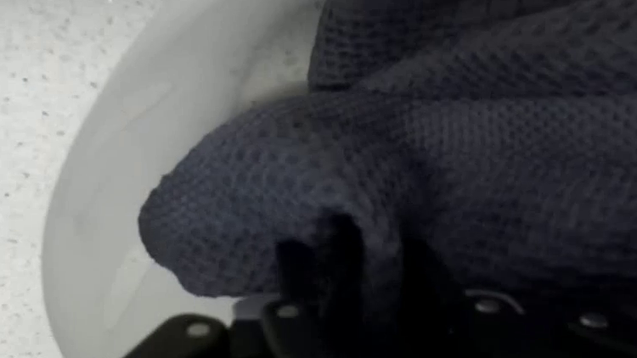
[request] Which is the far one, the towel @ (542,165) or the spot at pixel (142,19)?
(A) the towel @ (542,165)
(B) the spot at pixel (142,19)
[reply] B
